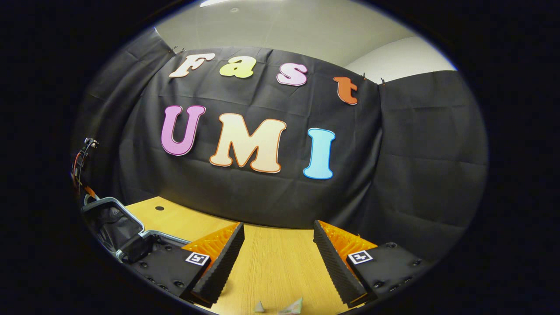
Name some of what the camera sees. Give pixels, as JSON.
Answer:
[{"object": "open suitcase", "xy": [114, 223]}]

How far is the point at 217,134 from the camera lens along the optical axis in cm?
62.5

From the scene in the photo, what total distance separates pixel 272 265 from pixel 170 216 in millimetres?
512

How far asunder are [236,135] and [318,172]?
474 mm

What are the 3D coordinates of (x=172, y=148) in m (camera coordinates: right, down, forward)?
(-0.545, -0.073, 0.556)

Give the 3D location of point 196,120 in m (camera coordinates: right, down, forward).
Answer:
(-0.417, -0.227, 0.581)

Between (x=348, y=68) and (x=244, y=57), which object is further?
(x=348, y=68)

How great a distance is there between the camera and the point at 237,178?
2.134 ft

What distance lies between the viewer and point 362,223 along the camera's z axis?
2.559 ft

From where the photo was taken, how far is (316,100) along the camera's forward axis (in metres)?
0.752

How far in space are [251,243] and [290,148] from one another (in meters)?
0.546

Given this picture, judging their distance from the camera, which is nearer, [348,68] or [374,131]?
[374,131]

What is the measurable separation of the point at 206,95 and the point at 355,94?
993mm

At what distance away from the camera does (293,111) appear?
2.364ft

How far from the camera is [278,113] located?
2.301 feet

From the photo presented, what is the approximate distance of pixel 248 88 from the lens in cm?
67.0

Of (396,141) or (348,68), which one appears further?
(348,68)

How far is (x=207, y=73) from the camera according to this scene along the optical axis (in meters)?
0.622
